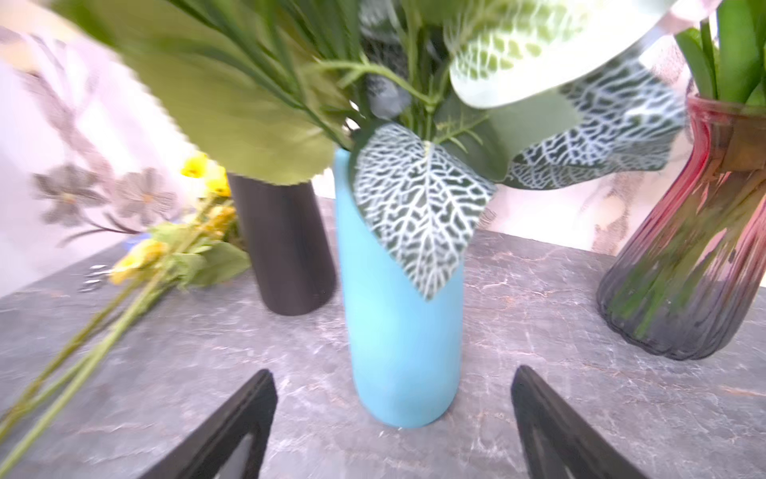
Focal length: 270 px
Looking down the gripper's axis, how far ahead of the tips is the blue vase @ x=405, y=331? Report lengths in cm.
The blue vase @ x=405, y=331: 6.6 centimetres.

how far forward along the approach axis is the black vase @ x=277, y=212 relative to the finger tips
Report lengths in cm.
The black vase @ x=277, y=212: 17.8 centimetres.

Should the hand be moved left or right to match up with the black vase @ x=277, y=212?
left

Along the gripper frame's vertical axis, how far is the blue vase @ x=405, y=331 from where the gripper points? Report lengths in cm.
It's 4.2 centimetres down in the gripper's frame.

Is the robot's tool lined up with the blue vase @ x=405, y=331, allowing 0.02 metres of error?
no

